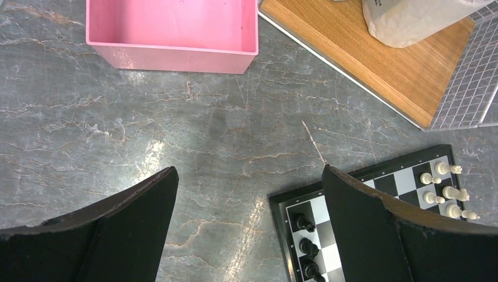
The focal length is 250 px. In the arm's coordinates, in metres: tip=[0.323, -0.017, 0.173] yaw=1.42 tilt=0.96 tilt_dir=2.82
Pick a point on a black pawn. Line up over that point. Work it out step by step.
Black pawn: at (303, 223)
Going straight down, the gripper lands at: (220, 165)
Offset right in the image: about 0.097 m
Offset up in the image: about -0.070 m
Image right, in the arm's axes = (cos(yaw), sin(yaw)) = (cos(1.42), sin(1.42)) = (0.150, 0.989)
Image up, in the arm's axes = (-sin(yaw), cos(yaw)) = (-0.989, 0.150)
Move = offset right * image right + offset up * image up = 0.097 * (0.150, 0.989) + (-0.070) * (-0.989, 0.150) = (0.084, 0.085) m
Goal = tip + move = (0.323, -0.017) + (0.084, 0.085) = (0.407, 0.068) m
Length of the move = sqrt(0.084^2 + 0.085^2) = 0.120 m
Already lined up (within 0.02 m)? 0.120 >= 0.02, so no
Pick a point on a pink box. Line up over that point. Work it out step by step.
Pink box: at (182, 35)
Going straight down, the gripper lands at: (220, 165)
Offset right in the image: about -0.047 m
Offset up in the image: about 0.154 m
Image right, in the arm's axes = (cos(yaw), sin(yaw)) = (cos(1.42), sin(1.42)) = (0.150, 0.989)
Image up, in the arm's axes = (-sin(yaw), cos(yaw)) = (-0.989, 0.150)
Move = offset right * image right + offset up * image up = -0.047 * (0.150, 0.989) + 0.154 * (-0.989, 0.150) = (-0.159, -0.023) m
Goal = tip + move = (0.323, -0.017) + (-0.159, -0.023) = (0.164, -0.040) m
Length of the move = sqrt((-0.159)^2 + (-0.023)^2) = 0.161 m
Already lined up (within 0.02 m)? 0.161 >= 0.02, so no
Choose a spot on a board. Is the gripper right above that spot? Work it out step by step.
Board: at (391, 176)
Going straight down, the gripper lands at: (220, 165)
Offset right in the image: about 0.230 m
Offset up in the image: about -0.018 m
Image right, in the arm's axes = (cos(yaw), sin(yaw)) = (cos(1.42), sin(1.42)) = (0.150, 0.989)
Image up, in the arm's axes = (-sin(yaw), cos(yaw)) = (-0.989, 0.150)
Move = offset right * image right + offset up * image up = 0.230 * (0.150, 0.989) + (-0.018) * (-0.989, 0.150) = (0.052, 0.225) m
Goal = tip + move = (0.323, -0.017) + (0.052, 0.225) = (0.375, 0.208) m
Length of the move = sqrt(0.052^2 + 0.225^2) = 0.231 m
Lined up (within 0.02 m)? 0.231 >= 0.02, so no
